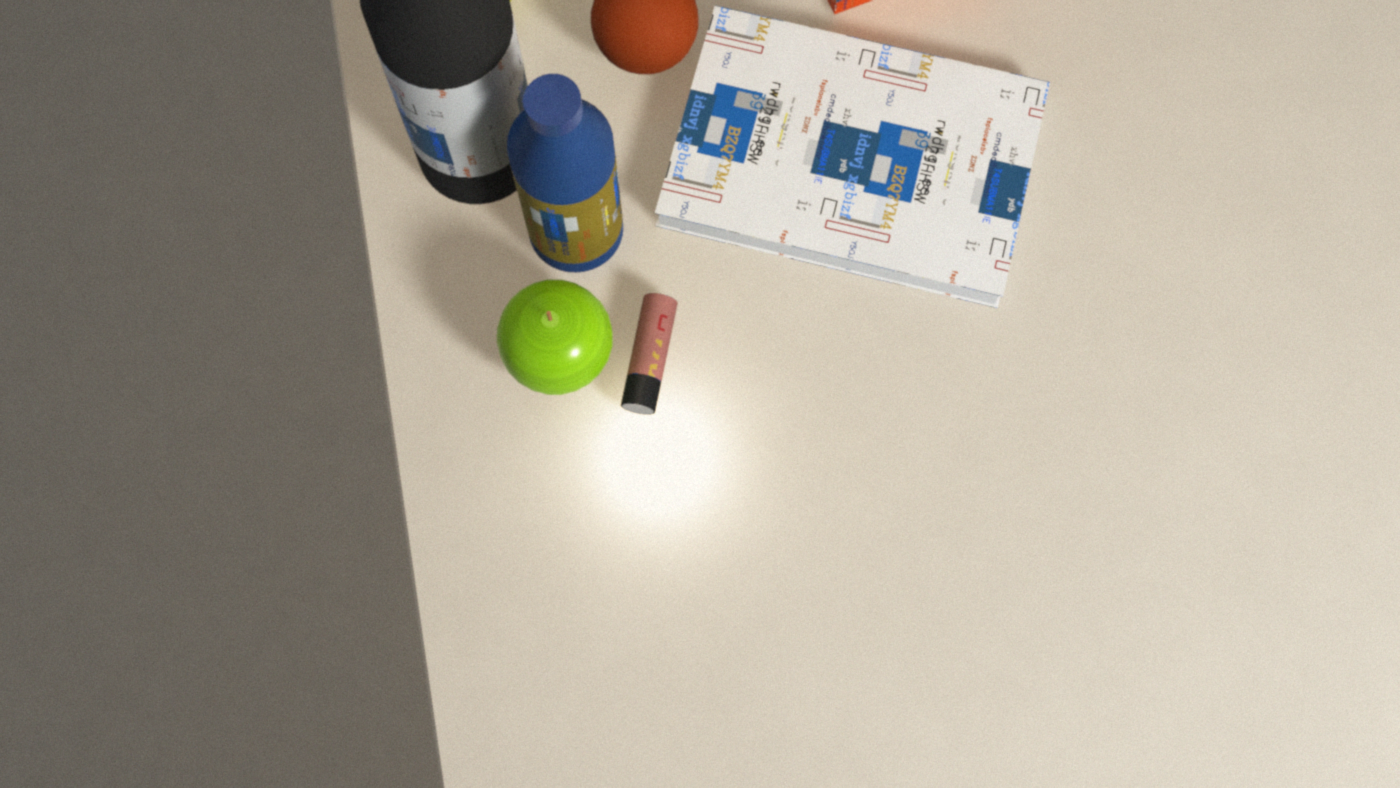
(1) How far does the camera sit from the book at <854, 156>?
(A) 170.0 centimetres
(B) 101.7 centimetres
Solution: (B)
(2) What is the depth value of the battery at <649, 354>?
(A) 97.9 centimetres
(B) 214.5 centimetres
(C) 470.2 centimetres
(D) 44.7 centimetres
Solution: (A)
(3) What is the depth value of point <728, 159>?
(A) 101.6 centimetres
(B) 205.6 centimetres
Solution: (A)
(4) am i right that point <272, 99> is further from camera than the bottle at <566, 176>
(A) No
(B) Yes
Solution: (B)
